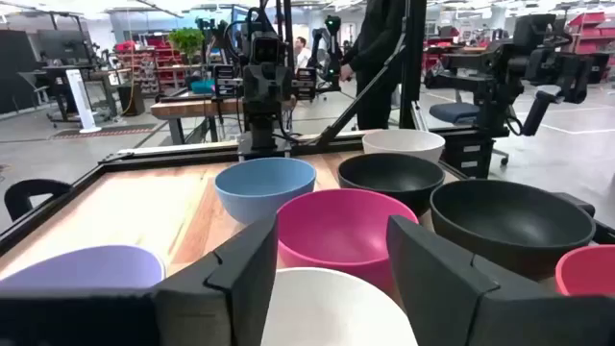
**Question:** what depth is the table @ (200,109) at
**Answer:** Estimated at 5.8 ft.

